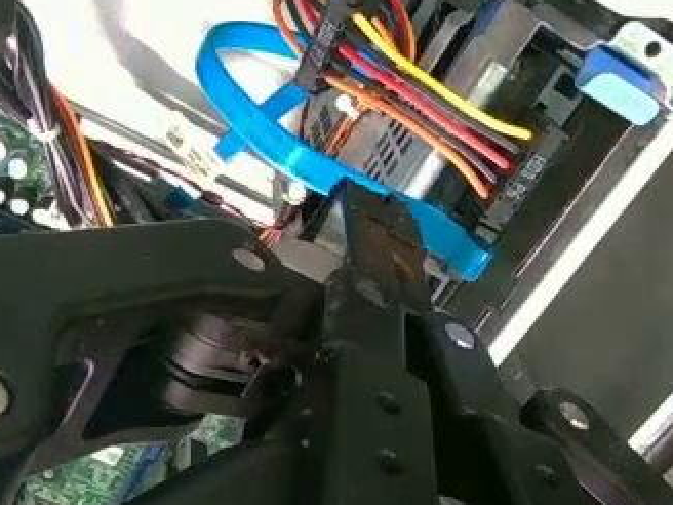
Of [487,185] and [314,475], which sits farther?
[487,185]

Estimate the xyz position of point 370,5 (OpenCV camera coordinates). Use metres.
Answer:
(0.007, -0.051, 0.168)

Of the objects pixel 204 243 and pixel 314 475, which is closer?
pixel 314 475

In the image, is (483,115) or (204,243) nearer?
(204,243)

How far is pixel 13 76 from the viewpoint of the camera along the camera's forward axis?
24.0 centimetres

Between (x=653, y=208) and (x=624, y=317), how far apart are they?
39 millimetres

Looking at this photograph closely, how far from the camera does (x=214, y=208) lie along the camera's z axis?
1.016ft

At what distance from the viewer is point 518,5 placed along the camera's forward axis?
0.187 metres

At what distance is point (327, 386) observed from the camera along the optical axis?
0.311ft

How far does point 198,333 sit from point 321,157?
0.074 m

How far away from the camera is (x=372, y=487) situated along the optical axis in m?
0.079

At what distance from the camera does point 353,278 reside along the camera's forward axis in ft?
0.421

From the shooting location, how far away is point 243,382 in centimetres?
11.7

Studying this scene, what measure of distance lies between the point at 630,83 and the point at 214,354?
0.334 feet

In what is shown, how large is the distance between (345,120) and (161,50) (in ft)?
0.325

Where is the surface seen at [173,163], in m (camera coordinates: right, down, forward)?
(-0.056, -0.030, 0.277)

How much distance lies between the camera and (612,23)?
6.44 inches
